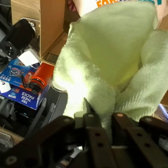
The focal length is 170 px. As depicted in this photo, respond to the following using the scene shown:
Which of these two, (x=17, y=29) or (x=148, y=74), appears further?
(x=17, y=29)

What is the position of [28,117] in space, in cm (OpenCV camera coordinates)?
(-86.7, 52.8, 257.6)

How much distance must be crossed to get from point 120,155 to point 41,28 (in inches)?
18.66

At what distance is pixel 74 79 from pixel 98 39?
0.219 feet

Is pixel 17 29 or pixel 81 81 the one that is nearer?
pixel 81 81

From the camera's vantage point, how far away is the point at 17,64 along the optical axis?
2.936ft

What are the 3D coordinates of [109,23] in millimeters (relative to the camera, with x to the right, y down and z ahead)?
(30, -71, 206)

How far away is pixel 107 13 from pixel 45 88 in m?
0.676

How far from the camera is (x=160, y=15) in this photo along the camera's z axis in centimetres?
59.2

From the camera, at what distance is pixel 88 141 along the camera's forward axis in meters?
0.093

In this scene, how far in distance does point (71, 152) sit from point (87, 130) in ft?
0.101

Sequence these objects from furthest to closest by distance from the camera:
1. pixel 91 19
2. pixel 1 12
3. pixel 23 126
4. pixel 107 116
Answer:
pixel 23 126
pixel 1 12
pixel 91 19
pixel 107 116

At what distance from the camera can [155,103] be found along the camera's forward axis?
170 millimetres

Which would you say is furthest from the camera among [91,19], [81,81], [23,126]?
[23,126]

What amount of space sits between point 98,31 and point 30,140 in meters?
0.151

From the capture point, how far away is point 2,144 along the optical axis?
2.366 metres

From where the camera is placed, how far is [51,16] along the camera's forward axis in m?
0.536

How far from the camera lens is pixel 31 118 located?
2642mm

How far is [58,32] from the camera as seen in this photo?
25.71 inches

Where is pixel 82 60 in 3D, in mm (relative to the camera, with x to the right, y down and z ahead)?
(-2, -23, 167)

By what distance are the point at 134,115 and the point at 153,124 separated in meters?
0.042

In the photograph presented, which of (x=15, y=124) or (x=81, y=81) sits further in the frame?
(x=15, y=124)

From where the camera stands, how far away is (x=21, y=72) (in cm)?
86.8
